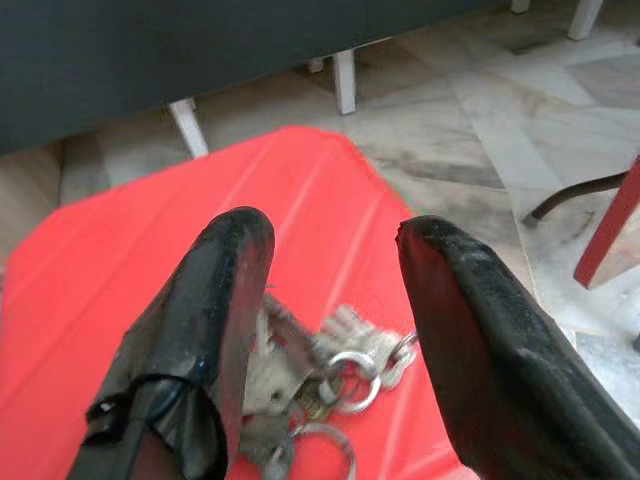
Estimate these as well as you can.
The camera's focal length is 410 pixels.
> Please determine whether the point at column 44, row 461 is closer to the camera than the point at column 370, row 197.
A: Yes
B: No
A
> Please determine whether the point at column 363, row 117 is closer to the camera than the point at column 558, row 177.
A: Yes
B: No
B
> Please determine whether the point at column 80, row 121 is closer to the camera than the point at column 380, row 143.
A: No
B: Yes
B
> What's the as-the-crow-flies distance from the point at column 80, row 121 to the point at column 588, row 332?
A: 98.7 cm
B: 53.2 cm
C: 28.6 cm
D: 15.4 cm
A
> Looking at this photo, what's the depth of the point at column 588, row 332?
A: 26.6 cm
B: 64.6 cm
C: 41.5 cm
D: 100.5 cm
B
